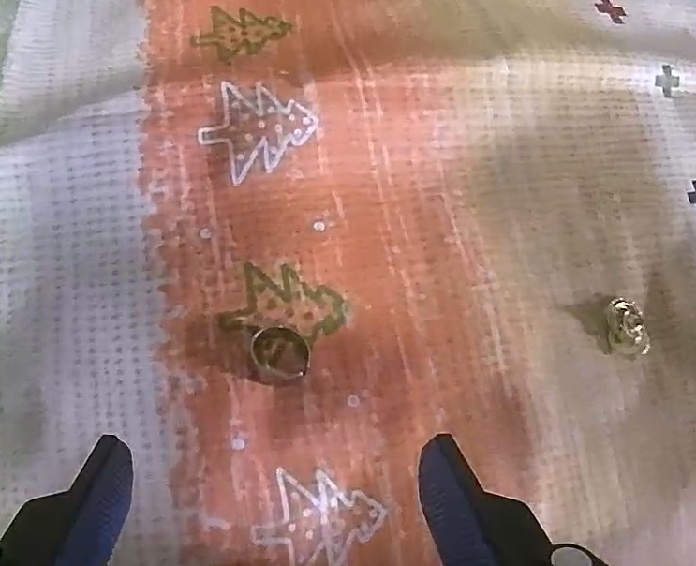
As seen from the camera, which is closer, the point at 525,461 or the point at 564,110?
the point at 525,461

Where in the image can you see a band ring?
(279, 353)

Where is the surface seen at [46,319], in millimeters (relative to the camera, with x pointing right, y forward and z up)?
(-100, 174, -12)

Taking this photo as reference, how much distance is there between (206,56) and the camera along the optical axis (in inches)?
8.77

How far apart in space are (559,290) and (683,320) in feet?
0.195

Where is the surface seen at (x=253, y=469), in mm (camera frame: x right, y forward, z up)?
(-28, 169, -57)

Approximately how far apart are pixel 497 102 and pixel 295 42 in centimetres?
8.7

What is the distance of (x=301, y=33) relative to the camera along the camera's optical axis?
0.761ft

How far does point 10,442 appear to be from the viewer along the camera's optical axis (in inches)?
6.19

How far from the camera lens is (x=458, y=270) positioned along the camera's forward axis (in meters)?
0.204

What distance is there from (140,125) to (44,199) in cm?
4.4

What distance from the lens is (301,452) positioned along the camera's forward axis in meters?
0.175

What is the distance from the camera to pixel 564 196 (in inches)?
8.65

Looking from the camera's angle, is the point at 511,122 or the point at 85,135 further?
the point at 511,122

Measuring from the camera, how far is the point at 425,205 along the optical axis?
21.2 centimetres

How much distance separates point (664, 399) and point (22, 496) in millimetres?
231

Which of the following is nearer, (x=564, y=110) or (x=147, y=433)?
(x=147, y=433)

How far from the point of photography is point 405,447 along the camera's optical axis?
0.181 metres
